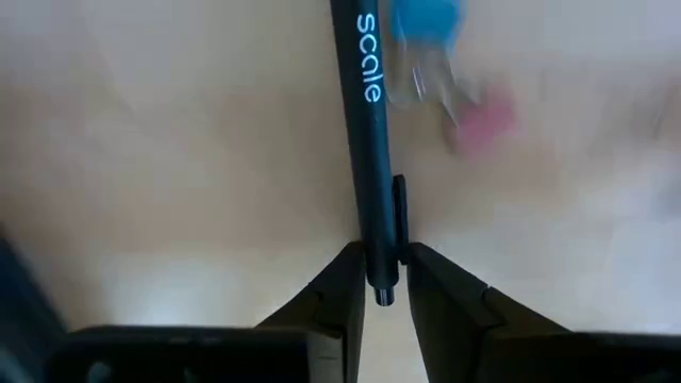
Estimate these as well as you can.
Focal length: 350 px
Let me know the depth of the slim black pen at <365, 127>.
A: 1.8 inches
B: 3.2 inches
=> B
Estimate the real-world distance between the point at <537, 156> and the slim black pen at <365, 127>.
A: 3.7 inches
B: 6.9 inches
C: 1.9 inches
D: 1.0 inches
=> C
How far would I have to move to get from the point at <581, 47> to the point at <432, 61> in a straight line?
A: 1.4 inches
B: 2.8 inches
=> A
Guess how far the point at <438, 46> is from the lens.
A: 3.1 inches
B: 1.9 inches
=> A
